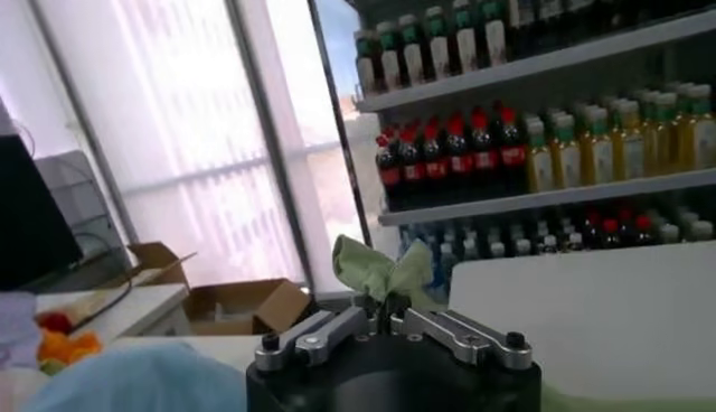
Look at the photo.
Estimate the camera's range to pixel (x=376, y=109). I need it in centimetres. 112.2 cm
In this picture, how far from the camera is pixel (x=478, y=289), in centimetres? 51.9 cm
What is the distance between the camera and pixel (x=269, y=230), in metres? 2.169 m
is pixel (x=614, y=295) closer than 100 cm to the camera yes
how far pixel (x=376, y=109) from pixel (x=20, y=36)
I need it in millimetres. 2454 mm
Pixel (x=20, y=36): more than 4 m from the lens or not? no
